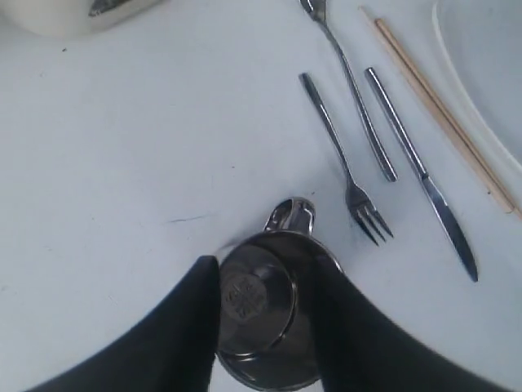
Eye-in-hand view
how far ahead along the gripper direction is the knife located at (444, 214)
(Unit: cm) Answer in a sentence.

The remaining forward travel before the fingers are even with the knife located at (444, 214) is 21.7 cm.

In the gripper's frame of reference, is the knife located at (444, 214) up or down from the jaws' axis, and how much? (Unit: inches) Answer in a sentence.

For the arm to point straight at the knife located at (444, 214), its up/down shift in the gripper's own frame is 3.2 in down.

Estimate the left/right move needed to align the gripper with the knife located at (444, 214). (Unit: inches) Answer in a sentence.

The lateral shift required before the jaws line up with the knife located at (444, 214) is 6.3 in right.

